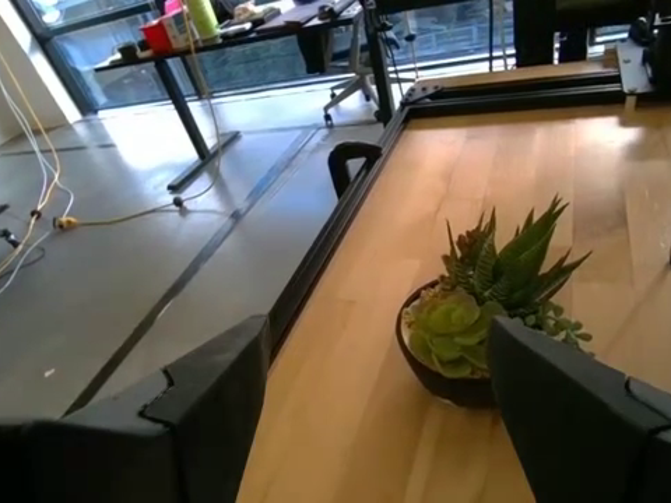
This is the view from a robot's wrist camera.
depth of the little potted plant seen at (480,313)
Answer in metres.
Around 0.30 meters
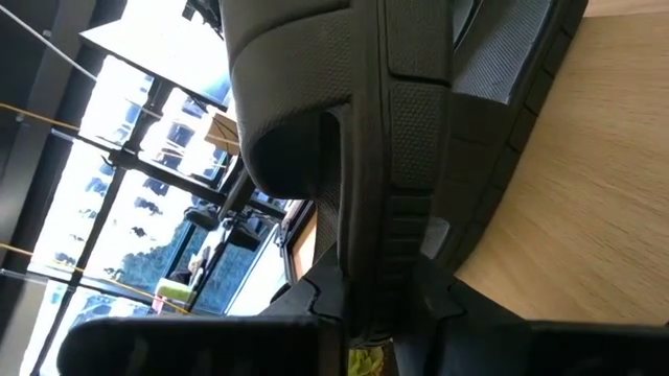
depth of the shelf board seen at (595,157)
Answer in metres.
Around 0.16 meters
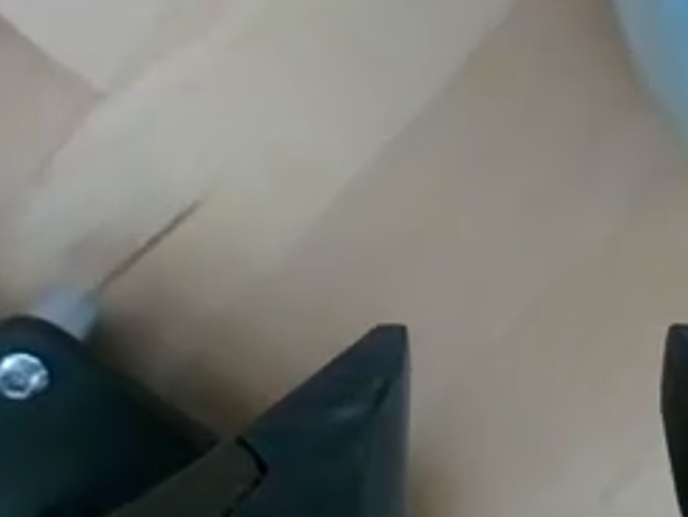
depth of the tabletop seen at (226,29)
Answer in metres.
Around 0.18 meters
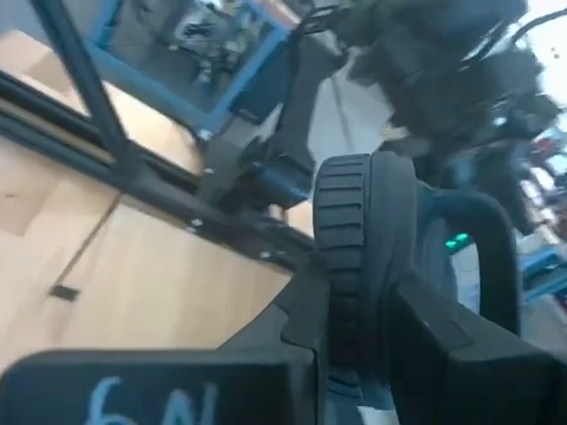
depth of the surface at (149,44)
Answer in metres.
Around 1.47 meters
